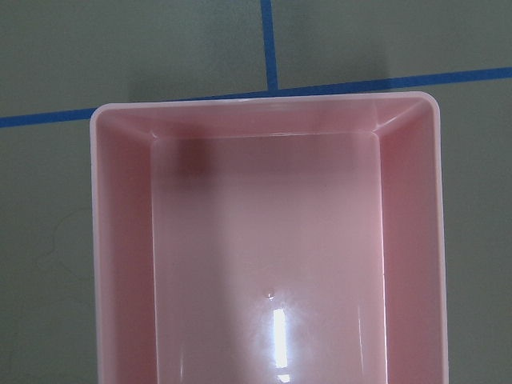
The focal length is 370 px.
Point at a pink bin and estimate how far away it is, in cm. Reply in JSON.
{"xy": [269, 228], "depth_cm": 36.2}
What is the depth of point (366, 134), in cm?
35.8
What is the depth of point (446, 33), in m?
0.358
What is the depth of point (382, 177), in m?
0.356
